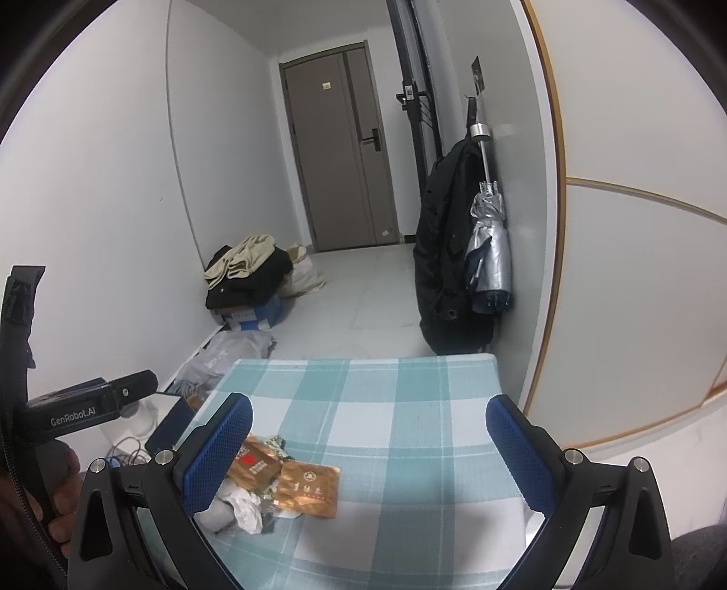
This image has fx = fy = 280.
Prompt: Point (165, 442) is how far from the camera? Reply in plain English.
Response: Approximately 23.1 inches.

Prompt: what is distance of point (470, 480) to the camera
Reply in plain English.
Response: Roughly 8.8 inches.

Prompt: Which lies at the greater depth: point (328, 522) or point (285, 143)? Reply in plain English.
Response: Point (285, 143), by depth.

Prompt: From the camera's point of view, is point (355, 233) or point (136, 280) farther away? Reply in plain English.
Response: Point (355, 233), I'd say.

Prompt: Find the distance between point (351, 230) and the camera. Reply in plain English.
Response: About 98.9 inches.

